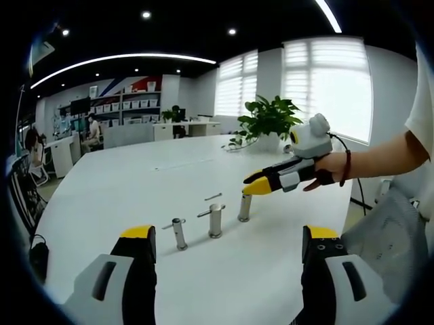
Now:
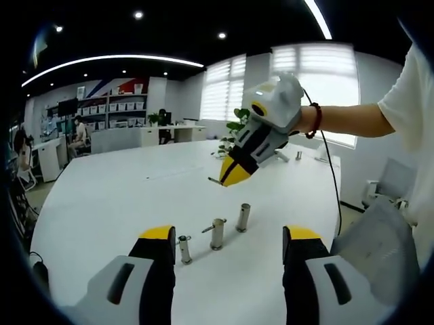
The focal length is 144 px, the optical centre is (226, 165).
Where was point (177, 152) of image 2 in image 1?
[188, 145]
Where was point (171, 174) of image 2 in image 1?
[180, 165]
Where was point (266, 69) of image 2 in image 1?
[278, 64]
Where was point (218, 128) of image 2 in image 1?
[232, 124]
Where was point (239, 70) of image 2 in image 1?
[252, 65]
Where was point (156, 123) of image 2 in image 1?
[170, 119]
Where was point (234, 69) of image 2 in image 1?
[246, 65]
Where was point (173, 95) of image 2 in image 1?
[187, 92]
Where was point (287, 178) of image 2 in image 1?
hidden
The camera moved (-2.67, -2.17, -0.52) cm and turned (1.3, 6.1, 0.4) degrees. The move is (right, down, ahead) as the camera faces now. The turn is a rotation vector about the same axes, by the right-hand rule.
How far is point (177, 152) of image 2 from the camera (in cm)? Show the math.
Match in image 1: (188, 145)
Lens distortion: small
With the camera's turn undone = (188, 145) rotated by (-1.3, -6.1, -0.4) degrees = (171, 148)
Parallax in x = 171 - 177 = -6 px, too small to triangulate
Depth by eye ≈ 86.2 cm
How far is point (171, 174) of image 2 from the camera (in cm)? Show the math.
Match in image 1: (180, 165)
Lens distortion: small
With the camera's turn undone = (180, 165) rotated by (-1.3, -6.1, -0.4) degrees = (162, 169)
Parallax in x = 162 - 171 = -9 px, too small to triangulate
Depth by eye ≈ 54.3 cm
